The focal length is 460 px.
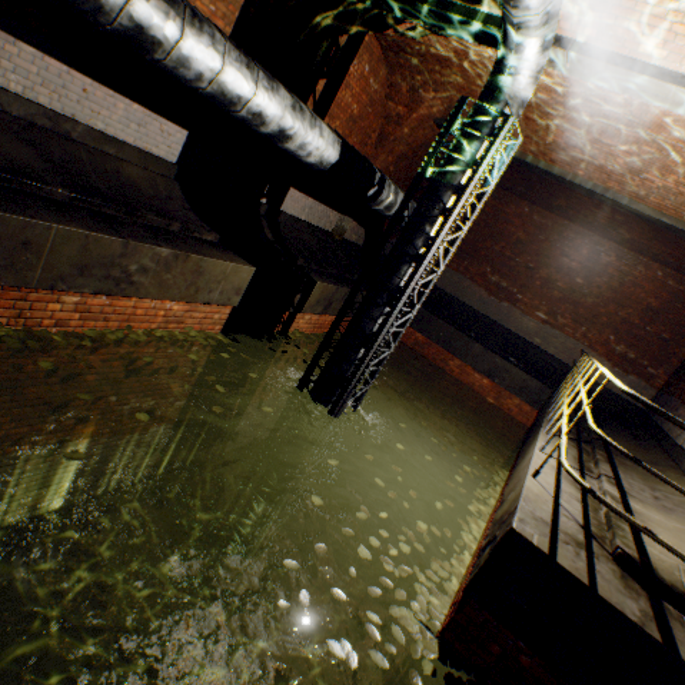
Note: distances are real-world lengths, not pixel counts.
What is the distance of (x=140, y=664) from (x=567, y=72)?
965cm

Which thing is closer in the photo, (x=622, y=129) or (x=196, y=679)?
(x=196, y=679)

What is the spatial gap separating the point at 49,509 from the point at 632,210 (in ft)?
38.9

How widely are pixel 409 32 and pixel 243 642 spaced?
10.5 m

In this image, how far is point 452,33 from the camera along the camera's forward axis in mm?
6538

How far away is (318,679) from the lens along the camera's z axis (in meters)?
6.85

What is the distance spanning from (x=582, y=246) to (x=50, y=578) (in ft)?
49.9

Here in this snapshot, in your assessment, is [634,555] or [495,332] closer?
[634,555]

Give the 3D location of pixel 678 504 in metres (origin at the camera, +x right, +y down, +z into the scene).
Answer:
(4.39, 2.11, 6.06)

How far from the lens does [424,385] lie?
46.4 feet

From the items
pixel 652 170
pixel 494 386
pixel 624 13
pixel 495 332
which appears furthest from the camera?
pixel 495 332

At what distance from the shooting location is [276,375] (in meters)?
9.77

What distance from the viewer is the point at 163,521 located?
26.2 feet

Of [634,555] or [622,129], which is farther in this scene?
[622,129]

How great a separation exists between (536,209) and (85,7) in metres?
14.2

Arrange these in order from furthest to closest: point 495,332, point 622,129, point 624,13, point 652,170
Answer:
1. point 495,332
2. point 652,170
3. point 622,129
4. point 624,13

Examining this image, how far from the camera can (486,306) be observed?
15.5 metres

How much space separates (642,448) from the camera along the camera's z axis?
909cm

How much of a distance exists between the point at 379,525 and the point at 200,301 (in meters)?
8.11

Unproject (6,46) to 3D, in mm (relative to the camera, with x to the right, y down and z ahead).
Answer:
(-3766, -3318, 5044)

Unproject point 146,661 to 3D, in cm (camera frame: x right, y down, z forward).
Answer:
(-268, 436, 628)

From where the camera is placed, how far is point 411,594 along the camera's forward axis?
29.4ft

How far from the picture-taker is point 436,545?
11.0m
